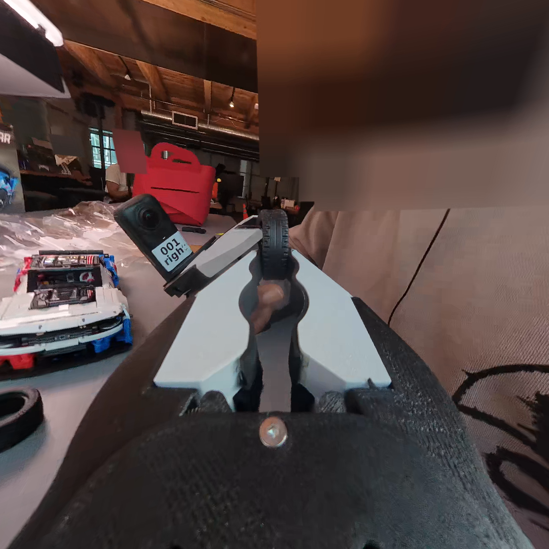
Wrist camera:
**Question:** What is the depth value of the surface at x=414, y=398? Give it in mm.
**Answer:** The surface at x=414, y=398 sits about 60 mm away.

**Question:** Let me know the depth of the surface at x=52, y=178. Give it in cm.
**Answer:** 255.7 cm, roughly.

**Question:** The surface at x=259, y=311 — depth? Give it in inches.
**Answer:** Around 9.0 in.

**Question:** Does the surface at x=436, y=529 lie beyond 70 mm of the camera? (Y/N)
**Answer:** N

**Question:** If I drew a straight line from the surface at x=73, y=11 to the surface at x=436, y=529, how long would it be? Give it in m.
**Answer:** Looks like 4.888 m.

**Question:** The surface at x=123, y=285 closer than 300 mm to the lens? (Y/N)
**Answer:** N

